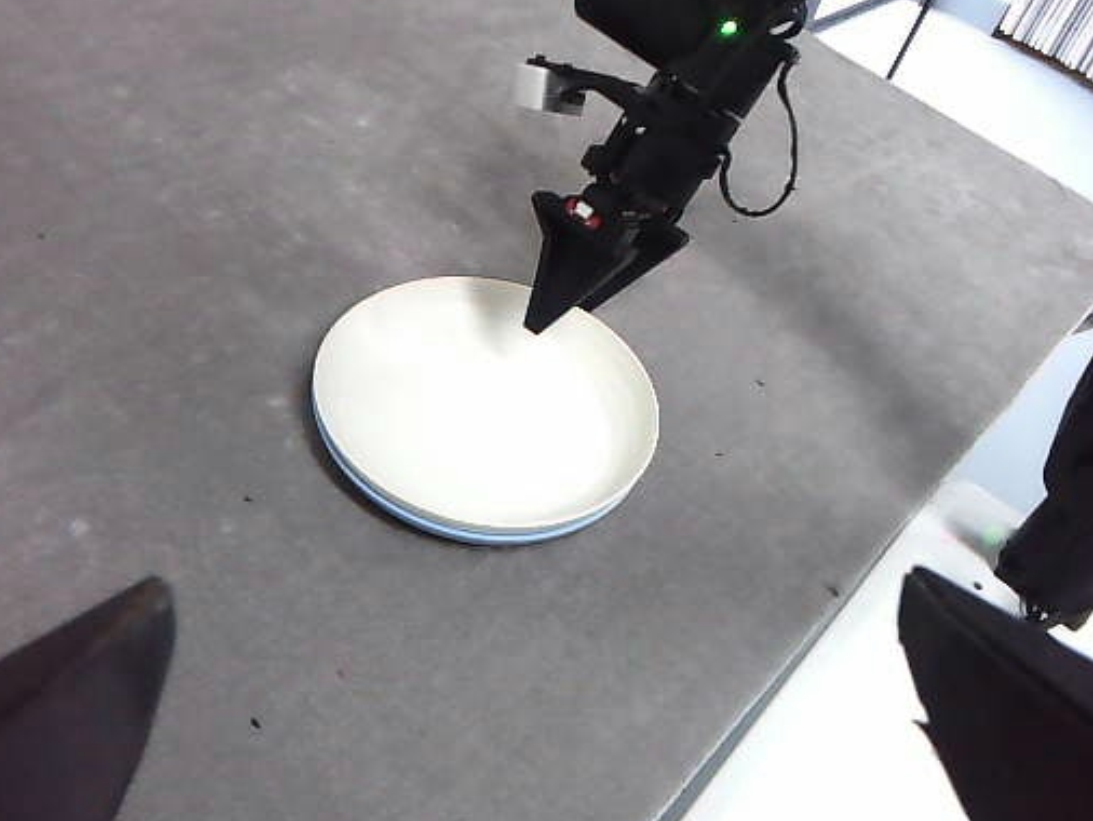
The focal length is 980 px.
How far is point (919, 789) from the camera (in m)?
0.49
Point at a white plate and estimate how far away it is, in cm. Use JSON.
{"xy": [504, 433], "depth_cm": 58.0}
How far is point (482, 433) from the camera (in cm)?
57.5
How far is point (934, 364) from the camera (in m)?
0.73
